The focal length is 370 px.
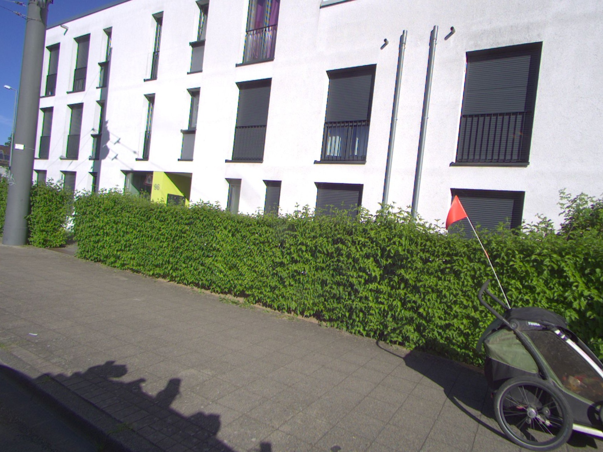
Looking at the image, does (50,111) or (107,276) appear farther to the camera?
(50,111)

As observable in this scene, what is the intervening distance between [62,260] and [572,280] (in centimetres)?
972

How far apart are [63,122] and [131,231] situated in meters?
12.6

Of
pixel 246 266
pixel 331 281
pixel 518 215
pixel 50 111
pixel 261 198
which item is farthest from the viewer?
pixel 50 111

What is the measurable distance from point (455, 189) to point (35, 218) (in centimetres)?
1095

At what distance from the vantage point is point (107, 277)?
7326 millimetres

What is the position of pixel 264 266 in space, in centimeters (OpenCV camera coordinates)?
(-59, 64, 603)

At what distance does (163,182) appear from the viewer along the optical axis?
13.3m

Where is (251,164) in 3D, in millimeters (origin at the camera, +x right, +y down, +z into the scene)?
(-1436, -1721, 11067)

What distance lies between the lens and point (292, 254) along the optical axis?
569 cm

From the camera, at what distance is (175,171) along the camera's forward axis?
12.9 metres

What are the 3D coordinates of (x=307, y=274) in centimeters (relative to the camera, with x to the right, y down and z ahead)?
(10, 70, 554)

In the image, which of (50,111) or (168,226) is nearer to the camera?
(168,226)

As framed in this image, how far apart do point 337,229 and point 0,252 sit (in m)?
8.38

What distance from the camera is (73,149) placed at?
17223 mm

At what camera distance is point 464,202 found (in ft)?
25.6

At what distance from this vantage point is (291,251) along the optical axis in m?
5.98

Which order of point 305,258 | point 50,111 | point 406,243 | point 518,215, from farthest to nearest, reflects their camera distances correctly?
point 50,111, point 518,215, point 305,258, point 406,243

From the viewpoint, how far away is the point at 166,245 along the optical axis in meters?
7.56

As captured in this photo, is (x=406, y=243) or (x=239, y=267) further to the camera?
(x=239, y=267)

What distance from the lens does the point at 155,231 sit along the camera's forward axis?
7.77 meters

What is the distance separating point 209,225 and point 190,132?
6.97m

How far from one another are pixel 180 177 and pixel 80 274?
7014mm
